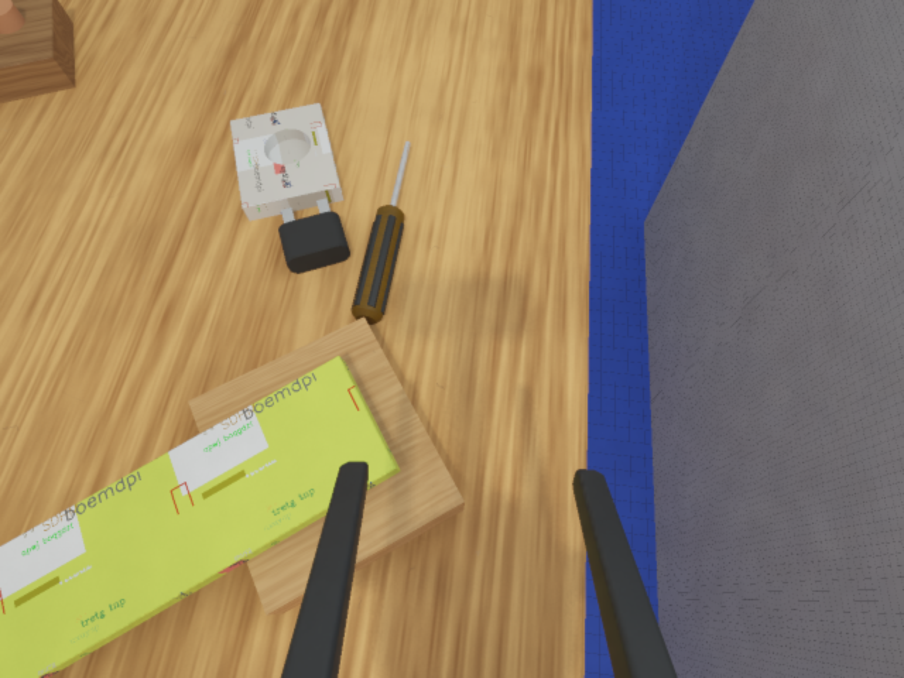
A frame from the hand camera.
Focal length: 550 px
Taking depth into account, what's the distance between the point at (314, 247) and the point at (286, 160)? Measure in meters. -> 0.085
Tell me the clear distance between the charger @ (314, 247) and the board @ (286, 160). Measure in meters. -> 0.005
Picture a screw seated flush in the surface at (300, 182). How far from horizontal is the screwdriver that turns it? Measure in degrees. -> 90
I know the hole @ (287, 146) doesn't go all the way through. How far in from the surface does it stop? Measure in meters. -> 0.009
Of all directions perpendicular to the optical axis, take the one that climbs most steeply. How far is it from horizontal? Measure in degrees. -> 25
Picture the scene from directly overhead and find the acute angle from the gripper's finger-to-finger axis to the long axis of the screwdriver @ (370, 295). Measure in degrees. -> 83
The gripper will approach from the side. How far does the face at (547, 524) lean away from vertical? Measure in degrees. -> 90
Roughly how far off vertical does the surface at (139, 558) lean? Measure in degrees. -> 82
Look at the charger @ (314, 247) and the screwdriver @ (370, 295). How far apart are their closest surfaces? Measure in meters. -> 0.010
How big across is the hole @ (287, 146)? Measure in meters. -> 0.030
